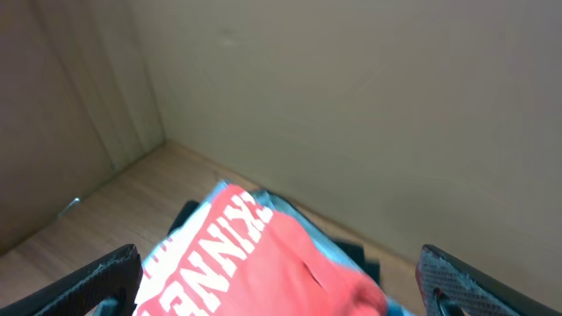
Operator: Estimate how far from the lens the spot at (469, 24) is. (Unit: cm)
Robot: 20.2cm
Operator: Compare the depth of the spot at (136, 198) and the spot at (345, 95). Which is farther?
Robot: the spot at (136, 198)
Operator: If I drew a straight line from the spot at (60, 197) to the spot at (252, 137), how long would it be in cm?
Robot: 31.0cm
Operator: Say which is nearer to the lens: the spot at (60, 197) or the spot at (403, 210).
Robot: the spot at (403, 210)
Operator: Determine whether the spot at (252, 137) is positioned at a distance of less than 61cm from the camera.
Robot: yes
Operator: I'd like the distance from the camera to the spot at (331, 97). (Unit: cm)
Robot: 30.4cm
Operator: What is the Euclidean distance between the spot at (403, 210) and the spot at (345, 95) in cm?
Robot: 16.3cm
